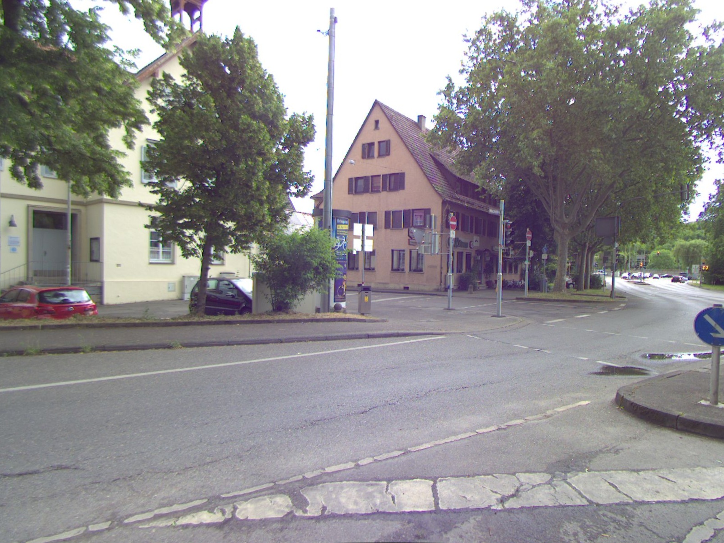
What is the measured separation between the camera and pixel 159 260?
75.6 ft

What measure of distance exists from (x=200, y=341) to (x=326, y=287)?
6.63 metres

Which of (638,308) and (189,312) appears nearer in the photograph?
(189,312)

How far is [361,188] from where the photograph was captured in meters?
36.4

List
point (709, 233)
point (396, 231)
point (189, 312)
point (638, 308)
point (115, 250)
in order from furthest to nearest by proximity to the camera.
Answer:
1. point (709, 233)
2. point (396, 231)
3. point (115, 250)
4. point (638, 308)
5. point (189, 312)

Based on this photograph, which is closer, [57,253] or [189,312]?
[189,312]

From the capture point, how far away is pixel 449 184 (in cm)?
3537

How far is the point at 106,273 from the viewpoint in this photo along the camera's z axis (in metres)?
21.4

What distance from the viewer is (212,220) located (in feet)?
38.0

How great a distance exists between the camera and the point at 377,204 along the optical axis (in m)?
35.3

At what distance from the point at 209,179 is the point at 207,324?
397cm

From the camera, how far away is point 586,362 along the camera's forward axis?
746 centimetres

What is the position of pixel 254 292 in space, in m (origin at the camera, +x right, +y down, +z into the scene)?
(-3.23, 0.63, 13.74)

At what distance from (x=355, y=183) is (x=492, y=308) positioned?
21.2 meters

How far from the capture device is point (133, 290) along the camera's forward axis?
2208 cm

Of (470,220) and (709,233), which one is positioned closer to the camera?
(470,220)

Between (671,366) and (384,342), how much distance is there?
5.09 meters

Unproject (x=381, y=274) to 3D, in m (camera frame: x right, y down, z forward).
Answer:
(1.56, 0.21, 35.14)

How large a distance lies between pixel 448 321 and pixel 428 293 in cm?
1453

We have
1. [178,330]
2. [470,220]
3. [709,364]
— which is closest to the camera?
[709,364]

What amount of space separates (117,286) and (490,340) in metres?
18.5

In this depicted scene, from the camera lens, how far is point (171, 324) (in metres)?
10.0

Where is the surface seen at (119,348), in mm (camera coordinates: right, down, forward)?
(-4109, 1258, 7903)
